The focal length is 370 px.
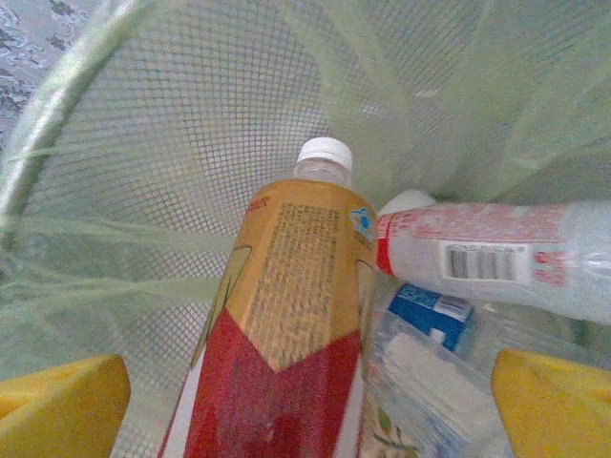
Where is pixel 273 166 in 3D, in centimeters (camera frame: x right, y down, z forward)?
(-1.9, -3.5, 20.8)

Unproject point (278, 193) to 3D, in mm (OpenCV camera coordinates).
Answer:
(-10, -12, 126)

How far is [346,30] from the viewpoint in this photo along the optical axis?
0.474 feet

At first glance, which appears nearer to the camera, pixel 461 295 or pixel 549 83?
pixel 549 83

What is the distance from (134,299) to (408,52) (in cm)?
15.8

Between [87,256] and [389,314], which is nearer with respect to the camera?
[87,256]

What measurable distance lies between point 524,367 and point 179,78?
0.467 feet

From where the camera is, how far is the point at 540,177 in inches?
7.43

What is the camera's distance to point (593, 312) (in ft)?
0.53

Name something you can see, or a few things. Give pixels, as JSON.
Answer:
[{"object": "orange-brown bottle", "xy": [287, 315]}]

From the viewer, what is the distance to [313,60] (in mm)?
156

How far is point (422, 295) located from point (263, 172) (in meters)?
0.12

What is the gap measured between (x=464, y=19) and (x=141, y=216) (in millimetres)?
149

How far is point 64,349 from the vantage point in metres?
0.13

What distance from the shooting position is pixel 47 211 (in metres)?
0.13

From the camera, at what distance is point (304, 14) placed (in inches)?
5.37

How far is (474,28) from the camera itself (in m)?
0.14

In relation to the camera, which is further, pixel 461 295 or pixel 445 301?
pixel 445 301
